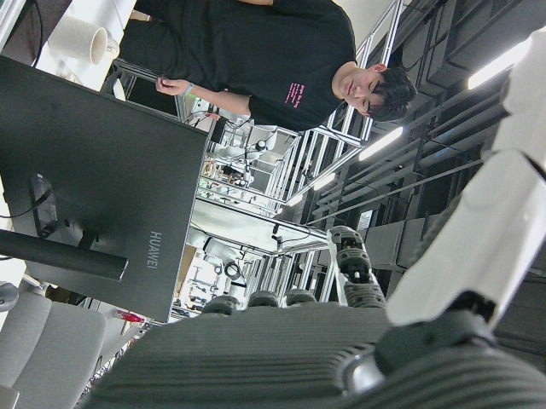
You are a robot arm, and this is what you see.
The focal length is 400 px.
Looking through the camera, point (434, 302) is about 2.9 inches away.
Going straight from point (370, 366) to point (125, 306) covers 32.3 inches.
A straight line from point (434, 302) to point (322, 29) would be 58.3 inches long.
The estimated depth of point (85, 158) from the camera is 22.8 inches.
Compared with point (125, 306), point (94, 354) is farther from the lens by 33.9 inches.
